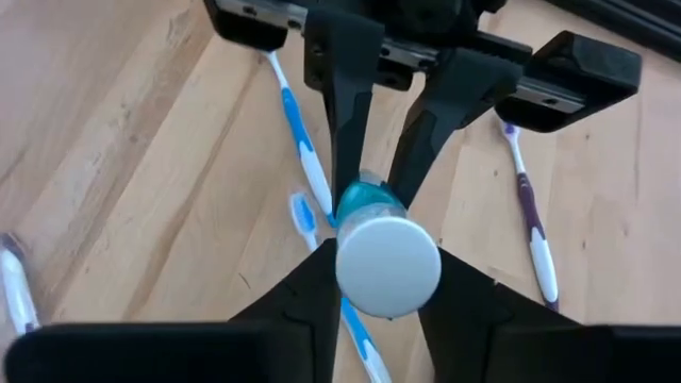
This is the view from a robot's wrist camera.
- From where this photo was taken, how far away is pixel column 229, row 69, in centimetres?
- Somewhere near 28.2 centimetres.
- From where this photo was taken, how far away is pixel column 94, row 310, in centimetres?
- Somewhere near 21.9 centimetres.
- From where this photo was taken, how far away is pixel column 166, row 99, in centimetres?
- Somewhere near 26.5 centimetres.
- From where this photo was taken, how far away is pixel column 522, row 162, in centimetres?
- Somewhere near 31.5 centimetres.
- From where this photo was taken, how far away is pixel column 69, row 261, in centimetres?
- Somewhere near 22.3 centimetres.
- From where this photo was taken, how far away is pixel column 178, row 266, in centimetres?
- Somewhere near 23.6 centimetres.
